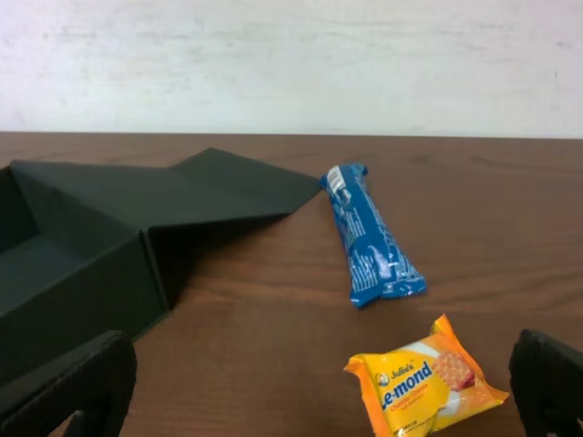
Lining up the fingers on the yellow snack pack near (x=426, y=389) means moving them 3 inches right and 5 inches down.
The side of the gripper that the packet near (x=386, y=278) is on is the right.
The remaining forward travel before the fingers are even with the yellow snack pack near (x=426, y=389) is 4 inches.
The forward offset of the packet near (x=386, y=278) from the gripper's fingertips along the tool axis is 7 inches.
